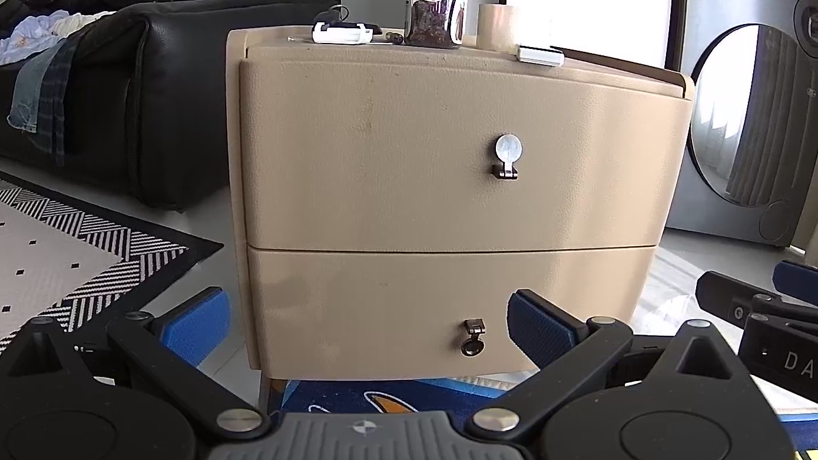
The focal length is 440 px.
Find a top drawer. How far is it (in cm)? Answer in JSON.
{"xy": [463, 150], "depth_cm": 33.4}
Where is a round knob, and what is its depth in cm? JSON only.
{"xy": [507, 156], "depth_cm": 33.0}
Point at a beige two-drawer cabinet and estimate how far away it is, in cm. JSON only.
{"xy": [457, 197], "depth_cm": 34.7}
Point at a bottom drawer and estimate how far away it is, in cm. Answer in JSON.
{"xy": [434, 309], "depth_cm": 38.6}
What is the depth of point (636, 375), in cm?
8.3
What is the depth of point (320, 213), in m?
0.347
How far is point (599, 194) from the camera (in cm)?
35.6
